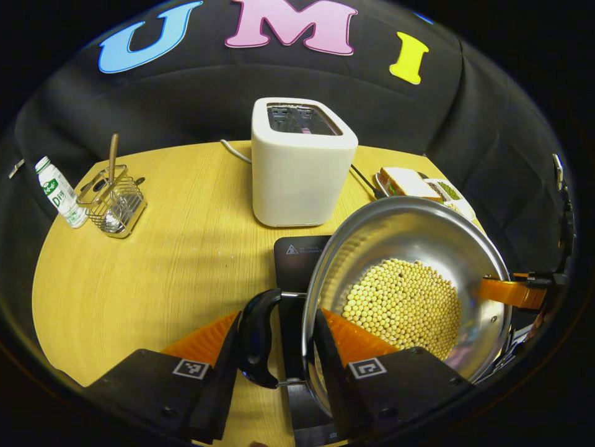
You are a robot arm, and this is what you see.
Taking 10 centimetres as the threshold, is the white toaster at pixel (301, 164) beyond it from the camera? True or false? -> True
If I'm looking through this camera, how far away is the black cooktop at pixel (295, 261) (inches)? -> 8.2 inches
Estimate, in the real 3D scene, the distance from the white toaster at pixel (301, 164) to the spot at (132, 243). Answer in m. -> 0.269 metres
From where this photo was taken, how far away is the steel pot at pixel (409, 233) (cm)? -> 20.3 centimetres
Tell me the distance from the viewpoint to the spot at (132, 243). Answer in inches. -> 8.7 inches
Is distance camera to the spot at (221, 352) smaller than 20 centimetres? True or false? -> True
